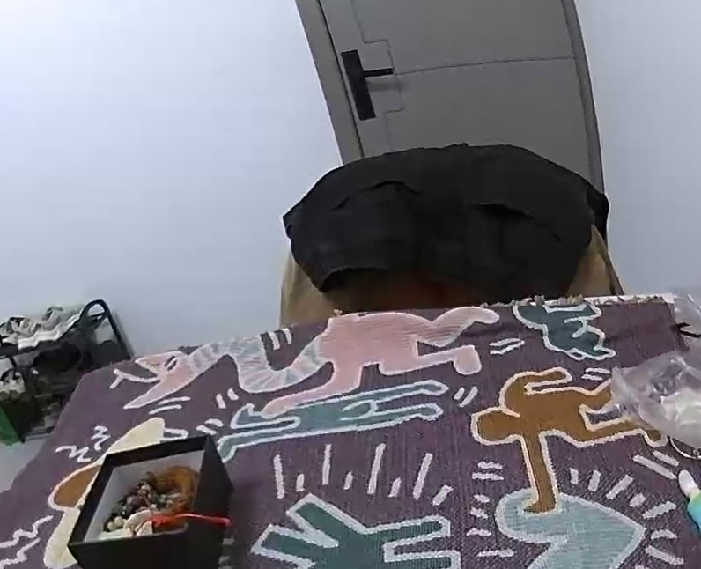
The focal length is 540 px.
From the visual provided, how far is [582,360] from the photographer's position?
0.525 metres

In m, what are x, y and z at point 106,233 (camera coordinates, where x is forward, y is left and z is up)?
(1.903, 0.895, 0.226)

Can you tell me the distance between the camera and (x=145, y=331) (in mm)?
2062

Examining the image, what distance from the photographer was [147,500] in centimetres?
38.6

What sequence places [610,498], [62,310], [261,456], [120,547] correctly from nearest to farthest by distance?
[120,547] → [610,498] → [261,456] → [62,310]

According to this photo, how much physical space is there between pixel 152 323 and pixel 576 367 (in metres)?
1.832

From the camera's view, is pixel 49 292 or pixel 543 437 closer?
pixel 543 437

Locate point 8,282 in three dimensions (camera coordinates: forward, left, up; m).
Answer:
(1.972, 1.415, 0.084)

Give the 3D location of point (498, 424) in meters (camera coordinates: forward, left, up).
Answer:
(0.459, -0.134, -0.118)

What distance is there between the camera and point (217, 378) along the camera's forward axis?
638 mm

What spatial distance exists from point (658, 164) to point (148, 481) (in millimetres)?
1452

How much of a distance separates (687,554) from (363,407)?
0.330 m

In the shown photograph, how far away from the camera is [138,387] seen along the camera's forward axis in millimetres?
655

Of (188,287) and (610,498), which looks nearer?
(610,498)

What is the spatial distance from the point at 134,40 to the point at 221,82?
13.60 inches

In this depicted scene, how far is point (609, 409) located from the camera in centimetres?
44.6

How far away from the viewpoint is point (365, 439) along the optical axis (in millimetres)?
474

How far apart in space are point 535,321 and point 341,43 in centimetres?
135.2

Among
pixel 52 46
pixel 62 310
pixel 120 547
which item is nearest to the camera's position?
pixel 120 547

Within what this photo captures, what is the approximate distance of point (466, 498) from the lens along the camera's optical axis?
0.384m

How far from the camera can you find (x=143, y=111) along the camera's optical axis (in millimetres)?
1735

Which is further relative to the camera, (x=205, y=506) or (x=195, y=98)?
(x=195, y=98)

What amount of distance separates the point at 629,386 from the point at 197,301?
5.876ft
